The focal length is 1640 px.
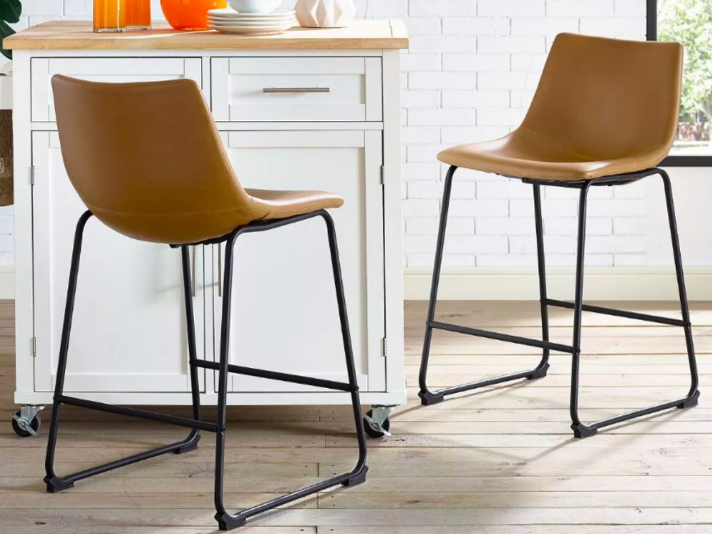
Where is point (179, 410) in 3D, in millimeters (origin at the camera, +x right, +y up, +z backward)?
(-485, -394, -4508)

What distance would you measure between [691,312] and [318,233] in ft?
8.46

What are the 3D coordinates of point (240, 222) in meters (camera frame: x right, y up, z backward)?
(-0.23, 0.09, -3.26)

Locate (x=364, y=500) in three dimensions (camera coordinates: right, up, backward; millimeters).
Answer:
(19, -501, -3530)

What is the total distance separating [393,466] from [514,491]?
357 mm

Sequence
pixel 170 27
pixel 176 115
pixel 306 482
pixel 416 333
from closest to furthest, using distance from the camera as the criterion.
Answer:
pixel 176 115, pixel 306 482, pixel 170 27, pixel 416 333

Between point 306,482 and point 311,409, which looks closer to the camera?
point 306,482

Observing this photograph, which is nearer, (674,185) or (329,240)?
(329,240)

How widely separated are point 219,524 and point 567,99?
6.56 feet

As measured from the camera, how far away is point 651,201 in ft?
21.4

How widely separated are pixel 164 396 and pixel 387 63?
102cm

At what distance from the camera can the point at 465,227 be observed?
651 cm

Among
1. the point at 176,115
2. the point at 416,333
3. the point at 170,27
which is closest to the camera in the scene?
the point at 176,115

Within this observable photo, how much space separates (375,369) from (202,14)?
1043 millimetres

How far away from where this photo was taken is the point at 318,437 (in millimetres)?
4184

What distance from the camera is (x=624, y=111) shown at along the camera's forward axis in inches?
181

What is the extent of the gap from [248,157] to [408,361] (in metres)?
1.41

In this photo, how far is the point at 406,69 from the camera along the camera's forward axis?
6380 mm

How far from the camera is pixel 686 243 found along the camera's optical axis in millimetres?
6588

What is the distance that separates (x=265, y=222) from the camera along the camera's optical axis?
3364 millimetres

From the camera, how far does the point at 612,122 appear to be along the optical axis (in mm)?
4631

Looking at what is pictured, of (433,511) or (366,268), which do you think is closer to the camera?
(433,511)

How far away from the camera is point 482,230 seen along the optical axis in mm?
6515
